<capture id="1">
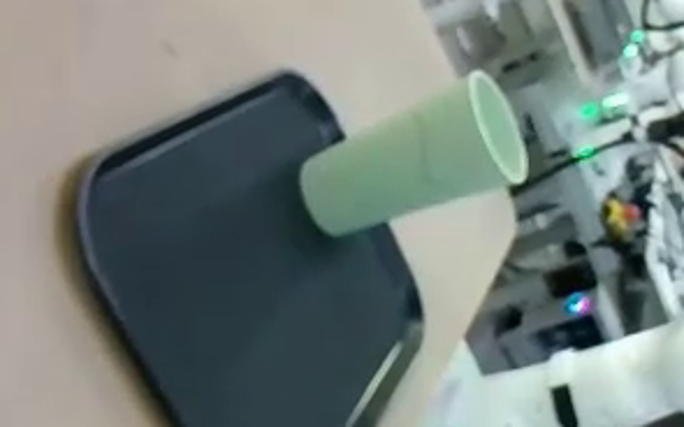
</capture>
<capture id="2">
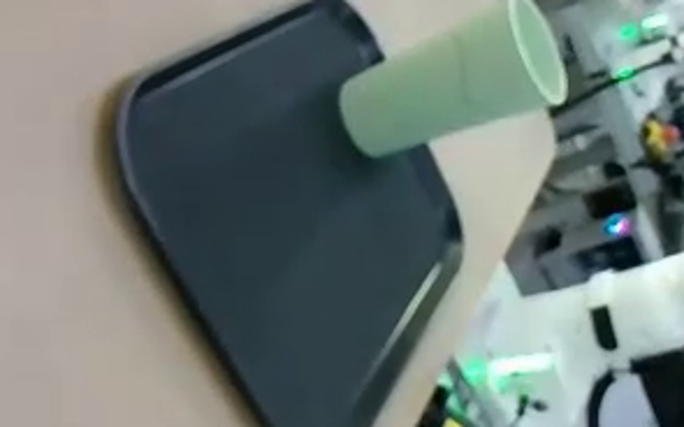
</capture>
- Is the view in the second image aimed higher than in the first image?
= no
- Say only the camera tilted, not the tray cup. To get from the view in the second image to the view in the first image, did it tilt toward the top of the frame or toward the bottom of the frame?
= toward the top of the frame
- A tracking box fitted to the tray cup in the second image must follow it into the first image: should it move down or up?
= down
